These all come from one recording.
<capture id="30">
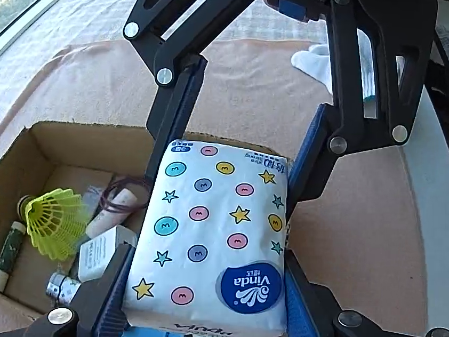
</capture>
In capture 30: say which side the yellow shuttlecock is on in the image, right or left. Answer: left
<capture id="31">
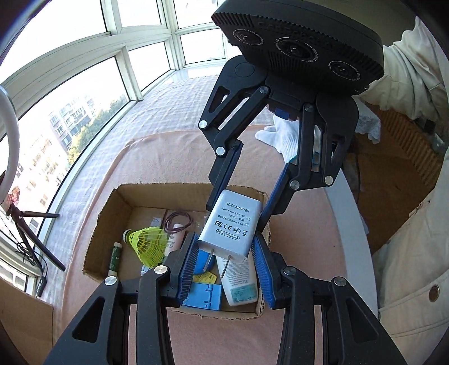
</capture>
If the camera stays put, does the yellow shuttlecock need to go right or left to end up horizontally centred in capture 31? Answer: right
